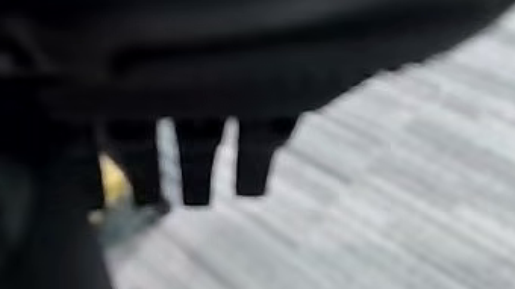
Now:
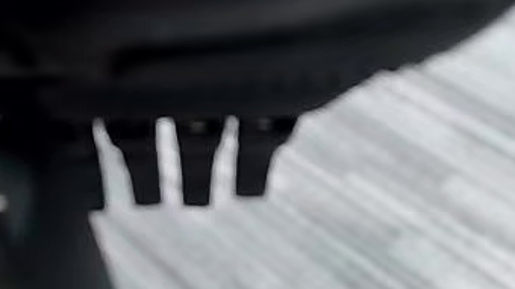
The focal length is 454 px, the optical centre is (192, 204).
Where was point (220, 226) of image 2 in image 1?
[313, 264]
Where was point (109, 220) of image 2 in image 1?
[199, 259]
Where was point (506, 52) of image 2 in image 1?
out of view
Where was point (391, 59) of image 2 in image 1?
on the gripper
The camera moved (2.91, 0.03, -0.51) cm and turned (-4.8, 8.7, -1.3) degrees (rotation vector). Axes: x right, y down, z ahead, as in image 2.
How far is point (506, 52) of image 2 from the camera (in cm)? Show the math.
Match in image 1: out of view, so can't triangulate
Depth: about 63.3 cm
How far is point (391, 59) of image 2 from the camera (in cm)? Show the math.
Match in image 1: it moves with the camera, so can't triangulate
Depth: about 6.0 cm
